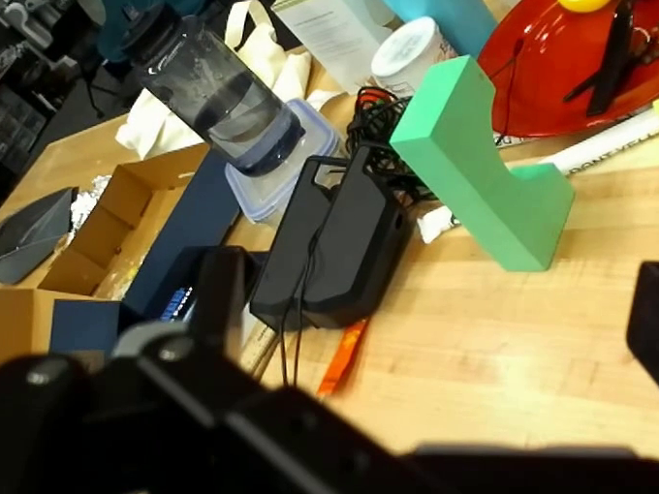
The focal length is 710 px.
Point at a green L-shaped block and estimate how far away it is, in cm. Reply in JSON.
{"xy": [512, 202], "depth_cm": 50.2}
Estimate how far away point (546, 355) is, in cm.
48.2
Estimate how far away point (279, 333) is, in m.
0.67
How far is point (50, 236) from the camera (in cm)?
134.6
